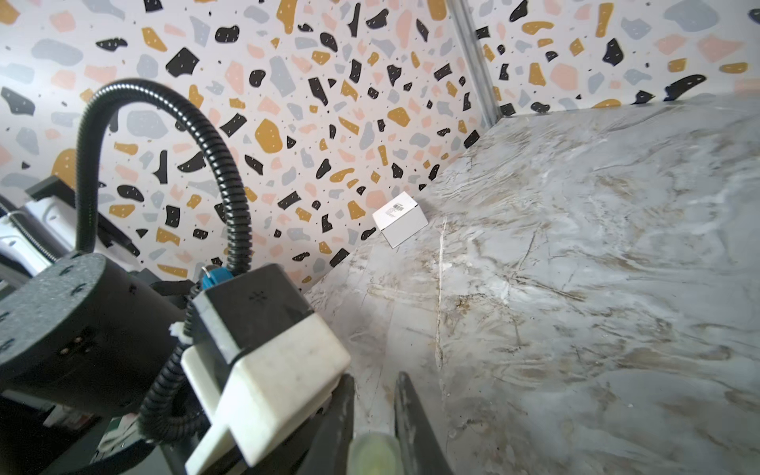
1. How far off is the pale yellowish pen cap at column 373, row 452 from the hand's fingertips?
That's about 3.2 centimetres.
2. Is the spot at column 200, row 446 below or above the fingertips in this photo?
The spot at column 200, row 446 appears below the fingertips in the photo.
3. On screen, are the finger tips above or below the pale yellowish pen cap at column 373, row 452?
The finger tips appear above the pale yellowish pen cap at column 373, row 452 in the picture.
